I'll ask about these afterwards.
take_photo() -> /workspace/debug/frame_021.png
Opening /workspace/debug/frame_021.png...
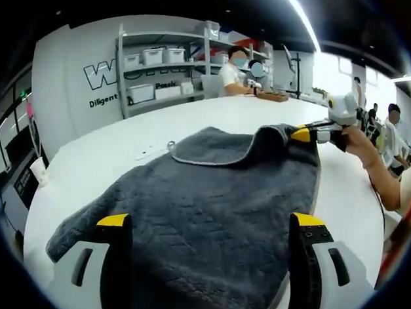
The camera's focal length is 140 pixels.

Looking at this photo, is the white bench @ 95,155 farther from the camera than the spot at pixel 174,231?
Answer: Yes
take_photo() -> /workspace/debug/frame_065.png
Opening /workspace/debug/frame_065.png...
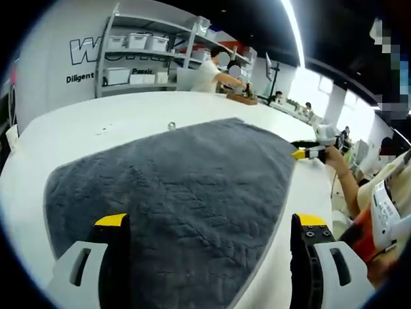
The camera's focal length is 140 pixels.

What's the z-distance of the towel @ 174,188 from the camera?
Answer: 20.2 cm
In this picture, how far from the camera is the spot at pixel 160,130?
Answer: 37.4 cm
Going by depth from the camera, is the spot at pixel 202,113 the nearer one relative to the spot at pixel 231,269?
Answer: No
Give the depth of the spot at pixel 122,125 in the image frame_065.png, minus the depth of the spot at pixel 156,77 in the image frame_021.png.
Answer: -191.3 cm
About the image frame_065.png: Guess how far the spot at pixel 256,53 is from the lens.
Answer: 423.3 cm
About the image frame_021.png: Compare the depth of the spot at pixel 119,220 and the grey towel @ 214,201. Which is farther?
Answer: The grey towel @ 214,201
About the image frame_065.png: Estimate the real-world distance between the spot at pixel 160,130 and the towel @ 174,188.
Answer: 22.4 cm
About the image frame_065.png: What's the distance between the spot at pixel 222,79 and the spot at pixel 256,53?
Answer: 468.4 cm
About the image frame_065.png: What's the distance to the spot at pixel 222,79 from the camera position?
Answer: 134.0 cm
